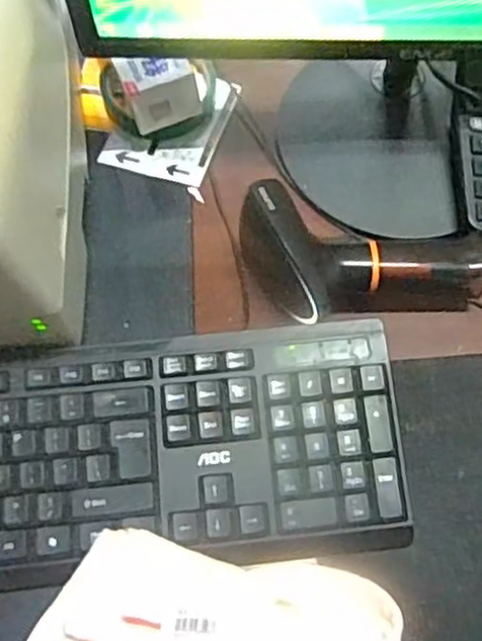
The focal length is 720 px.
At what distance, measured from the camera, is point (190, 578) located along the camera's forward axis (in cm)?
36.3

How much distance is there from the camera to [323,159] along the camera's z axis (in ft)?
1.771

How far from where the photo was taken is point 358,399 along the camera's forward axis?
1.399 feet

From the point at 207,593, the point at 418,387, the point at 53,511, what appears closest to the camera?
the point at 207,593

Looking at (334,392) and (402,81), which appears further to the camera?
(402,81)

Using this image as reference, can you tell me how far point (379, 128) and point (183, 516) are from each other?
0.321m

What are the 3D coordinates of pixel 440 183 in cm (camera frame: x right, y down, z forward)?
(14.6, -10.0, 51.8)

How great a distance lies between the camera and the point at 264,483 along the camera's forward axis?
41.3 centimetres

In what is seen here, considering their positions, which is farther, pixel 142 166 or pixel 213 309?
pixel 142 166

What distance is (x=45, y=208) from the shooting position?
1.319 ft

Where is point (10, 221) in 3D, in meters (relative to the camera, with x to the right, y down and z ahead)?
(-0.113, -0.048, 0.365)

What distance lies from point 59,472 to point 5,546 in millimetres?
49

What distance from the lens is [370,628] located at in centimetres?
34.5

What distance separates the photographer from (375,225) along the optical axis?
1.690ft

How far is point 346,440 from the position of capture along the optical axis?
41.9cm

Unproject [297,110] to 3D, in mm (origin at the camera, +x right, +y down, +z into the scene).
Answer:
(43, -158, 547)

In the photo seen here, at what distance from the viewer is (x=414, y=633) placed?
0.396 metres

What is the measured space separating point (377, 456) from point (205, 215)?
0.213m

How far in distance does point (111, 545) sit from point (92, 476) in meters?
0.051

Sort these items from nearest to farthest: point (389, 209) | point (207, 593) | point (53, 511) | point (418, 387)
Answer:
point (207, 593) → point (53, 511) → point (418, 387) → point (389, 209)

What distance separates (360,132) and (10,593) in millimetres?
393

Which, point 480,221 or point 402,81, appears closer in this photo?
point 480,221

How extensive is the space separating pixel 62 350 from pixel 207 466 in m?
0.117
